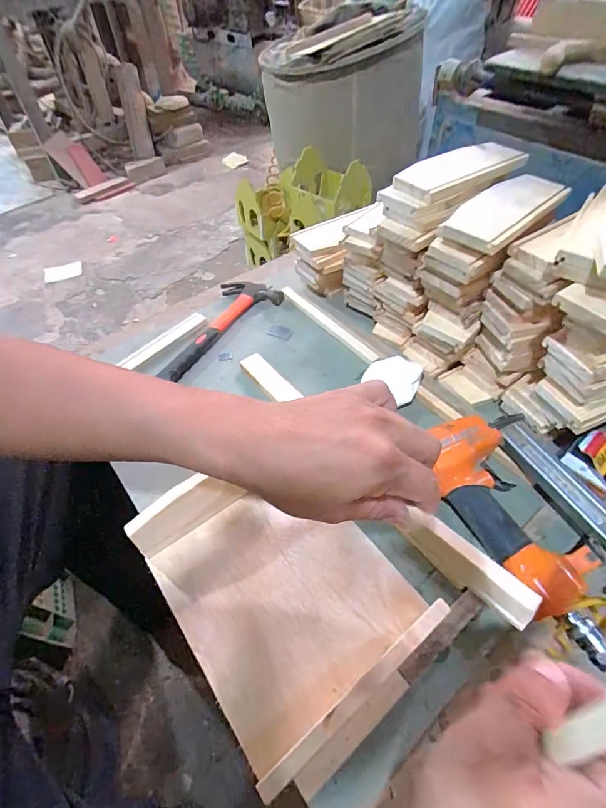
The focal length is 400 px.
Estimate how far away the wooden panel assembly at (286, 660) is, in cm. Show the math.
Endpoints: (146, 508), (361, 707)
True size ≈ 26.7 cm
Size in pixels = √((361 − 146)² + (707 − 508)²) = 293 px
Depth = focal length × true size / size in pixels = 400 × 26.7 / 293 = 36.5 cm
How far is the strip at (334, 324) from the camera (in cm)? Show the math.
Endpoints: (282, 289), (376, 360)
True size ≈ 18.6 cm
Size in pixels = √((376 − 282)² + (360 − 289)²) = 118 px
Depth = focal length × true size / size in pixels = 400 × 18.6 / 118 = 63.1 cm
